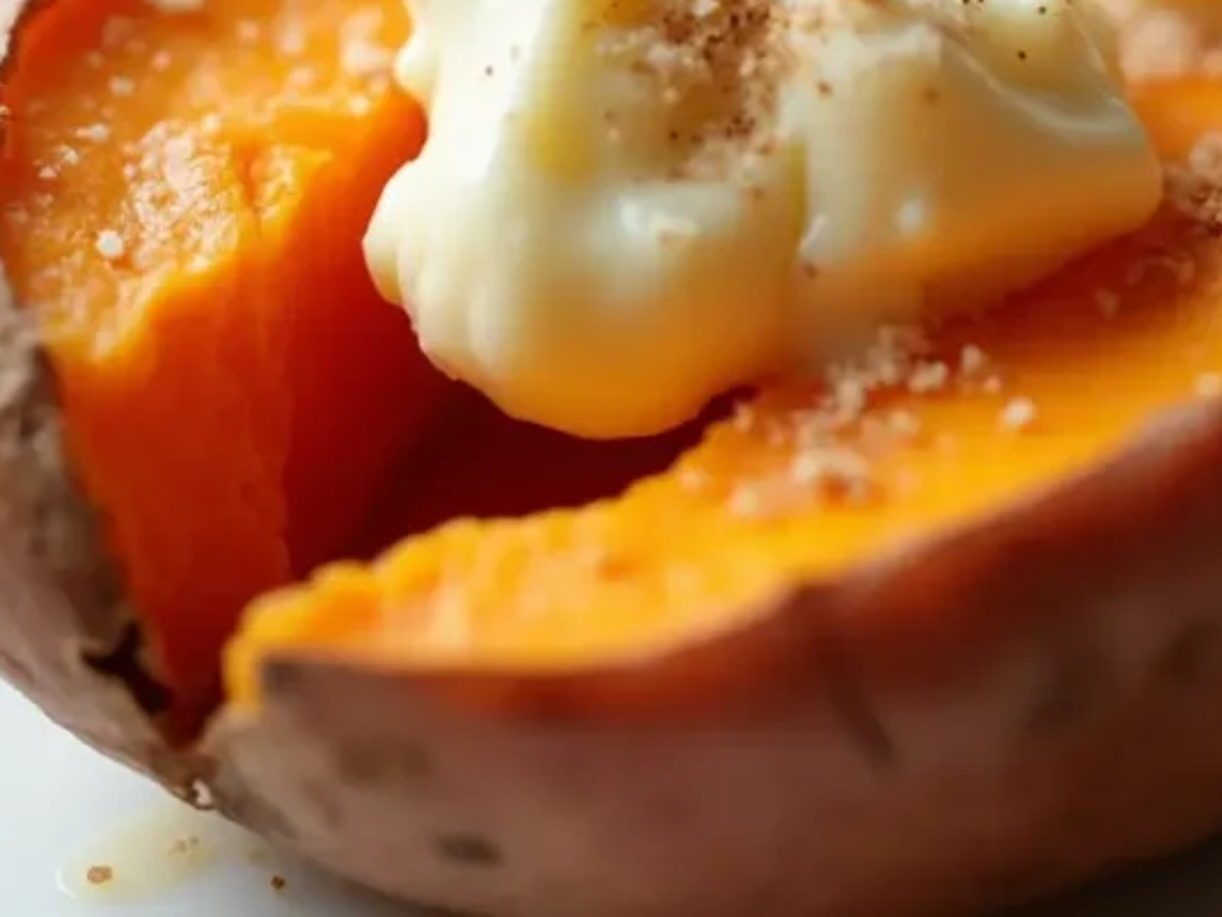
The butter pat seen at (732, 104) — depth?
Estimated at 24 centimetres.

